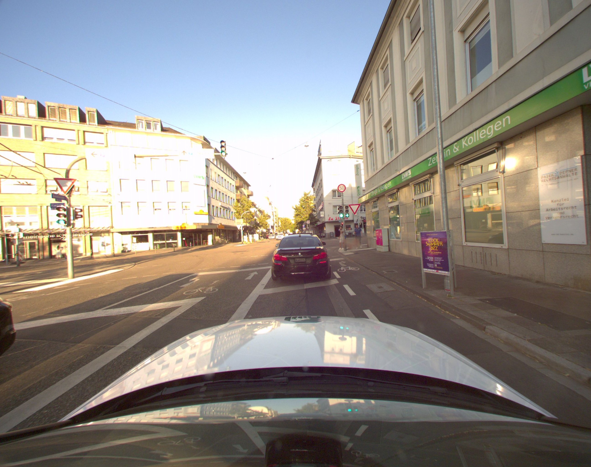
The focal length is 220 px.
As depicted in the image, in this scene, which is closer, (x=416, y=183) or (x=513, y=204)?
(x=513, y=204)

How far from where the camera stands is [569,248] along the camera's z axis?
4145 mm

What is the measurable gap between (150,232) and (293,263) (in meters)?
31.8

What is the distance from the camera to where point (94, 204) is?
92.8 ft

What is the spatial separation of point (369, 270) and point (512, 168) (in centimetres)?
461

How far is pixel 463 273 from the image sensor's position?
5964 millimetres

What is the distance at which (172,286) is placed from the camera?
6808 mm

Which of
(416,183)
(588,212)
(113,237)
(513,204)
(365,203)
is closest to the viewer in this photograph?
(588,212)

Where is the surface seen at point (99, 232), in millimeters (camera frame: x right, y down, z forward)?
(-26775, 76, 29578)

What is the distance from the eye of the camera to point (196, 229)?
34880mm

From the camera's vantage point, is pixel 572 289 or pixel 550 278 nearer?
pixel 572 289

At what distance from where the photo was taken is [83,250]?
27700mm

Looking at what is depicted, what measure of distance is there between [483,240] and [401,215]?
478cm

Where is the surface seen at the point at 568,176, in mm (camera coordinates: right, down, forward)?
(4992, -1016, 4111)

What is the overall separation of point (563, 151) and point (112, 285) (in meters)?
12.6

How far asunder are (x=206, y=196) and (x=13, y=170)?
2062 centimetres

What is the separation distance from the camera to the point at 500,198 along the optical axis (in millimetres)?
5538

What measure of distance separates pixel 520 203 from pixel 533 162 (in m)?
0.89

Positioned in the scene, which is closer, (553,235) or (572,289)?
(572,289)

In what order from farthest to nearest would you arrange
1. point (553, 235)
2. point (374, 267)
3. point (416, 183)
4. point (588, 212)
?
point (416, 183) > point (374, 267) > point (553, 235) > point (588, 212)

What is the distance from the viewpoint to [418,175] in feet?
28.2

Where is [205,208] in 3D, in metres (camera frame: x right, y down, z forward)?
(-14.67, -3.55, 34.49)

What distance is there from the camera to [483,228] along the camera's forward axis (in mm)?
6517
